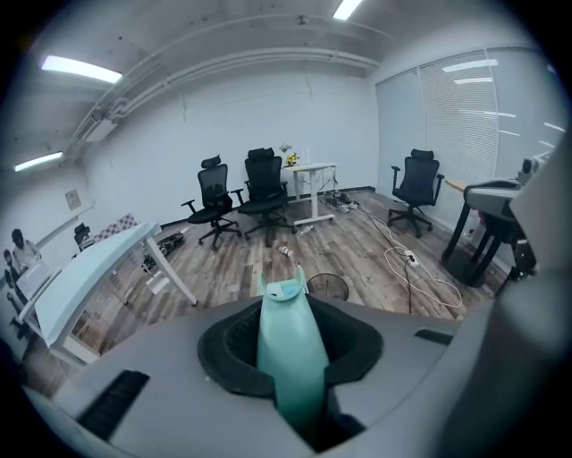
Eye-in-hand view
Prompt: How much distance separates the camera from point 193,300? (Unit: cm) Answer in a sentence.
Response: Point 193,300 appears at a camera distance of 91cm.

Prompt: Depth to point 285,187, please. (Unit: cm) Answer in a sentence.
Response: From the lens, point 285,187 is about 148cm away.

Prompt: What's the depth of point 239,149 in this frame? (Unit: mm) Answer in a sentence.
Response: The z-distance from the camera to point 239,149 is 2251mm.

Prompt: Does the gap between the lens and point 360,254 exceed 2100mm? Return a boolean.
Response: false

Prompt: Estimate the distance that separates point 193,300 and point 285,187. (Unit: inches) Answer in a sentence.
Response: Going straight from point 193,300 to point 285,187 covers 56in.

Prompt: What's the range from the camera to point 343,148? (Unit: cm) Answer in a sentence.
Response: In this image, the depth of point 343,148 is roughly 239cm.

